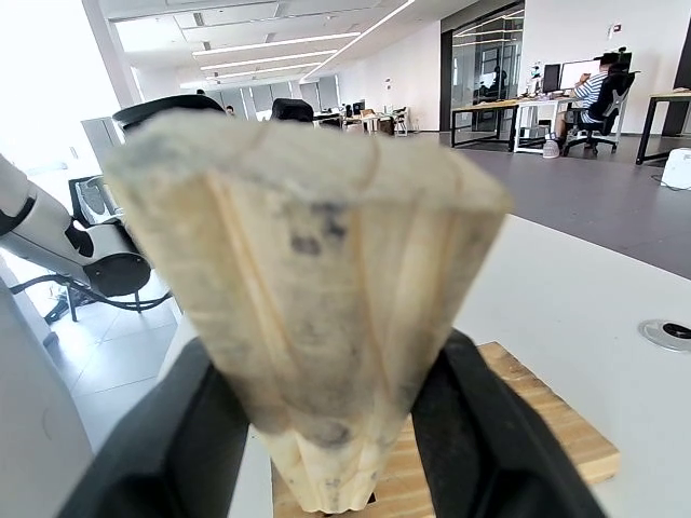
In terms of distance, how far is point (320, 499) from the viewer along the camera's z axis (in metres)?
0.11

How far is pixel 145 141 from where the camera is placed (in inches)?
1.79

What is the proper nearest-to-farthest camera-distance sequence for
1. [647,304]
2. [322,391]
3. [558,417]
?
1. [322,391]
2. [558,417]
3. [647,304]

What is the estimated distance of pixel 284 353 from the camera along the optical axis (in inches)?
2.42

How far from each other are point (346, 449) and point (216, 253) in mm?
61

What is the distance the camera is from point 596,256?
462 mm

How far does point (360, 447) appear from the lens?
0.09 metres

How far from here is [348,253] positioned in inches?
1.99

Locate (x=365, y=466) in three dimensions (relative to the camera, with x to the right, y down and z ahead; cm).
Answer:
(0.8, 5.2, 9.5)

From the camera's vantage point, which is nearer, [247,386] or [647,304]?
[247,386]

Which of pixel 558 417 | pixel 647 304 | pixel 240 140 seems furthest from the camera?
pixel 647 304

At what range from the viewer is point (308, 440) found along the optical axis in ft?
0.27

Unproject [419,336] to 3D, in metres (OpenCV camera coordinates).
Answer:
(0.015, 0.009, 0.062)

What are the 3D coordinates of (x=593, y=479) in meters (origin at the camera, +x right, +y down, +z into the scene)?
(0.159, 0.119, 0.203)

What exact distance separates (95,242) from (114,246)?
0.02 meters

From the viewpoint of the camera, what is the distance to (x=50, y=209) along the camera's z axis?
327mm

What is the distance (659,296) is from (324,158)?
0.48m

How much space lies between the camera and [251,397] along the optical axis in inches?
2.79

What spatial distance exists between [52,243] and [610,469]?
1.646ft

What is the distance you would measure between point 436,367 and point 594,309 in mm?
392

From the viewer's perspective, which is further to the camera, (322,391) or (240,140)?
(322,391)

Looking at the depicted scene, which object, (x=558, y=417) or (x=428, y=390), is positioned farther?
(x=558, y=417)

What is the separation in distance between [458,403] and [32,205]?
0.41 metres
